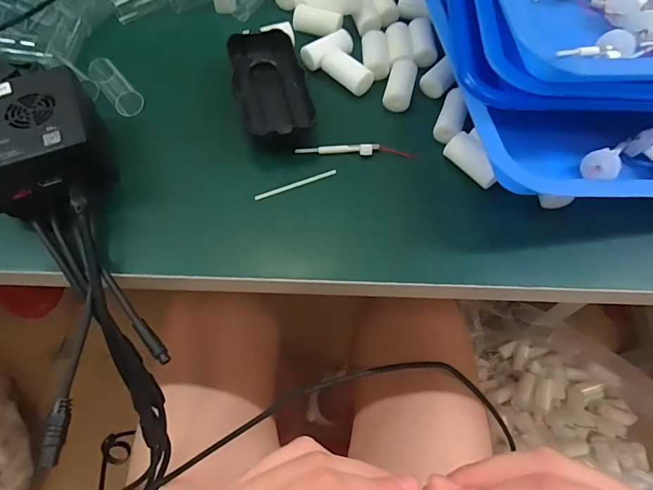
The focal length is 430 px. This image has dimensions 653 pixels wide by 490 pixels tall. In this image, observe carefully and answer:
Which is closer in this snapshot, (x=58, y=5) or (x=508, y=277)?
(x=508, y=277)

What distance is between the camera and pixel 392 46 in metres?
0.35

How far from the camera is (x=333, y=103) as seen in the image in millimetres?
336

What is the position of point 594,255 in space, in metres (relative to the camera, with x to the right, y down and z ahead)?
(0.190, 0.008, 0.302)

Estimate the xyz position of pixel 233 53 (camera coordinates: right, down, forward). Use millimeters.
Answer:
(-75, -154, 345)

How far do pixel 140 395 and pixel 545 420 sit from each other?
54.0 cm

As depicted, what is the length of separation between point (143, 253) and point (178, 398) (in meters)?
0.16

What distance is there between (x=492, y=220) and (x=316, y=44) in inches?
7.75

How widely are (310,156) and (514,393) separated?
48.2 centimetres

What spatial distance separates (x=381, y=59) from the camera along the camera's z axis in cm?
34.5

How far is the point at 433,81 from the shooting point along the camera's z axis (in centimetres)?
33.7

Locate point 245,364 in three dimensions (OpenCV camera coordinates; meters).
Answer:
(-0.079, 0.117, 0.417)

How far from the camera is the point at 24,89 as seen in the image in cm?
27.9

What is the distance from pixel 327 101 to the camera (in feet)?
1.11

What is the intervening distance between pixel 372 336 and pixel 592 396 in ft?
1.20

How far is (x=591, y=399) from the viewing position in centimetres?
60.4

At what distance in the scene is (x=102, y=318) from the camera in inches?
10.08

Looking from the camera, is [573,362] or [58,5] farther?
[573,362]

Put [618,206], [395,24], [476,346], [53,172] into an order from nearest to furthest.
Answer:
[53,172] → [618,206] → [395,24] → [476,346]

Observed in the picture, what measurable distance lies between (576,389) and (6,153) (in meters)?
0.70

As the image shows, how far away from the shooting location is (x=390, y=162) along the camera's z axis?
0.31 meters

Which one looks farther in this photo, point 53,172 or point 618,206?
point 618,206

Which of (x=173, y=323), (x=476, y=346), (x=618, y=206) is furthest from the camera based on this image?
(x=476, y=346)
